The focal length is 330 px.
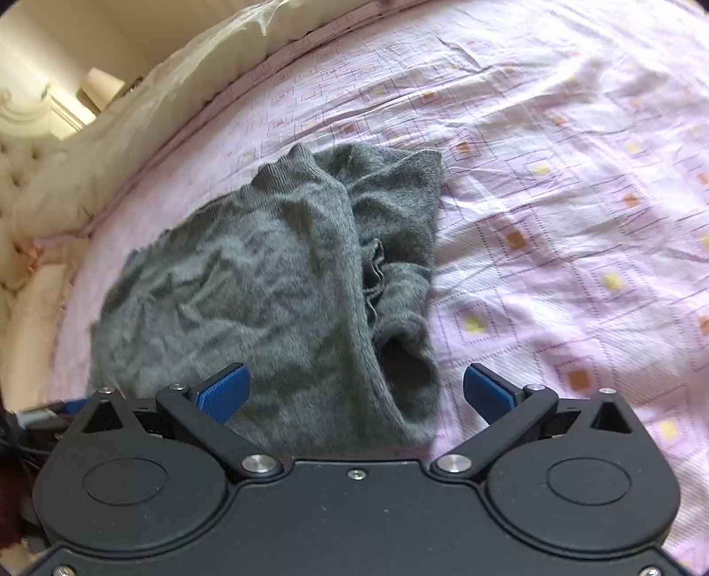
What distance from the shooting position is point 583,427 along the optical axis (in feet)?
0.20

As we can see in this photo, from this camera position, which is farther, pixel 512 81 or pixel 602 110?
pixel 512 81

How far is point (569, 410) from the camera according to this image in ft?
0.24

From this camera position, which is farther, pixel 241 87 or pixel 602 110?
pixel 241 87

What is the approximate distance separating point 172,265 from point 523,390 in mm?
343

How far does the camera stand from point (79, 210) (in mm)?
599

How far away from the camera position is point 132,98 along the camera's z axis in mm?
792

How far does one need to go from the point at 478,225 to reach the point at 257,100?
43.9 cm

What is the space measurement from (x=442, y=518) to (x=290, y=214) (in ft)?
0.78

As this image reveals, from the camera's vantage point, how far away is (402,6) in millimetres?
398

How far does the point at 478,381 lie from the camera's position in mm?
112

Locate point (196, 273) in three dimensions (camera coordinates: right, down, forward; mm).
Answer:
(-144, -15, 269)

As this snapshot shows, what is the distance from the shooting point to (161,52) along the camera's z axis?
60.30 inches

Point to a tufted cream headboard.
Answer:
(17, 186)

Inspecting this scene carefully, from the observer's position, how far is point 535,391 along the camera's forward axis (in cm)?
8.2

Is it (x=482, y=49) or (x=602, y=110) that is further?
(x=482, y=49)

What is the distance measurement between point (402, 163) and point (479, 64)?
162 millimetres

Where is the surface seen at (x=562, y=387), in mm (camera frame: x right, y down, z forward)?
(97, 46, 131)
